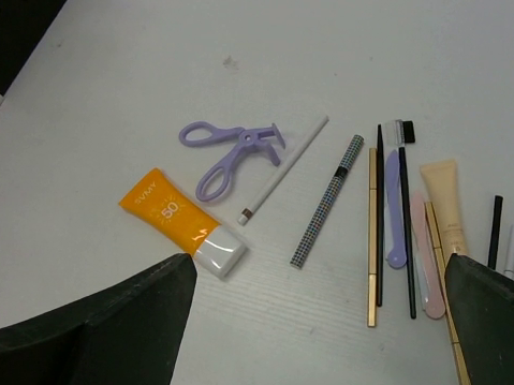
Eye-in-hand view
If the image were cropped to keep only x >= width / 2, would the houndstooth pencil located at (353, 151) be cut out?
no
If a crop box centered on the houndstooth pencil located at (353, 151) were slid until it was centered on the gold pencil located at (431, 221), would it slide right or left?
right
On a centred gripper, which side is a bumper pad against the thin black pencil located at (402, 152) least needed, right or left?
left
